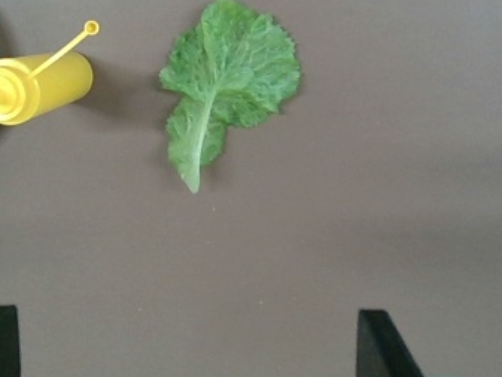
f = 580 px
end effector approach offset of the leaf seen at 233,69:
37 cm
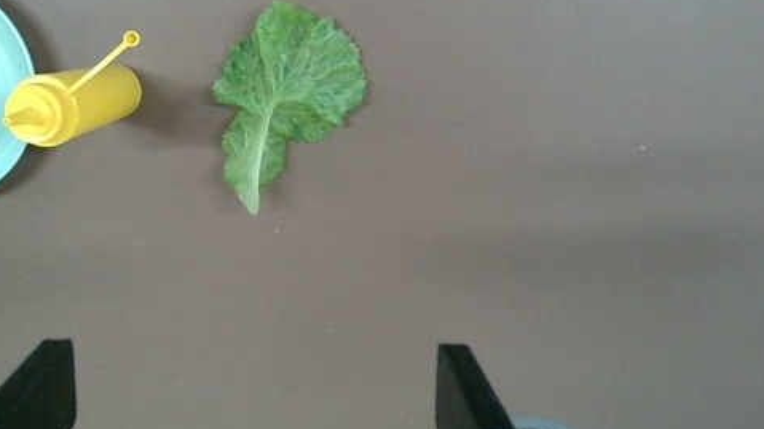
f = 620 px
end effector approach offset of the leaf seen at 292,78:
36 cm
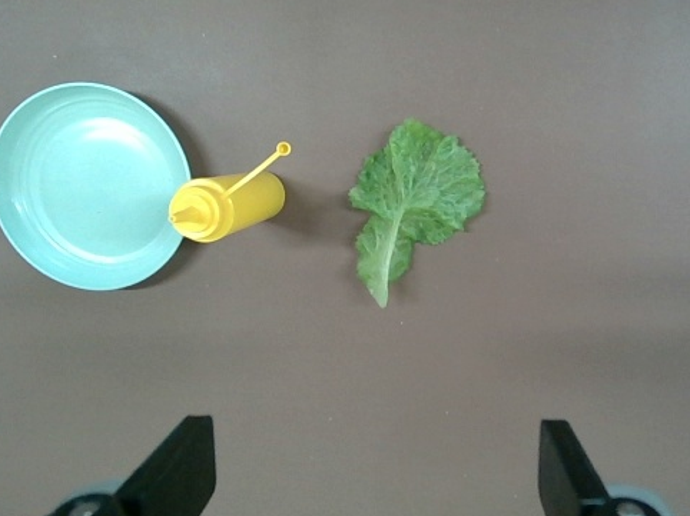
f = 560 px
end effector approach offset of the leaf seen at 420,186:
37 cm
